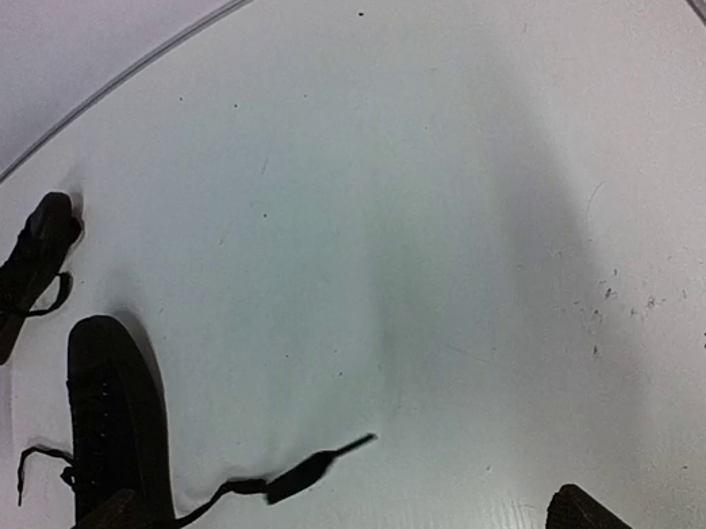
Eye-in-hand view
1. The spot at pixel (359,295) — depth, in millimetres?
301 mm
2. Where along the depth axis is the spot at pixel (411,240), counting from the camera, in millimetres?
297 mm
3. How far does the spot at pixel (72,91) lie from the point of view of this shot, in millimetres?
573 mm
4. Tell which is farther away: the spot at pixel (89,288) or the spot at pixel (373,257).
The spot at pixel (89,288)
5. Where along the depth axis is the spot at pixel (396,15), counting from the camera, in millimetres?
362 mm
6. More than 300 mm between the camera and the spot at pixel (263,107)? (Y/N)
Y
7. Measure the spot at pixel (411,240) to the spot at pixel (89,288), straight line. (in millimetres)
336 mm
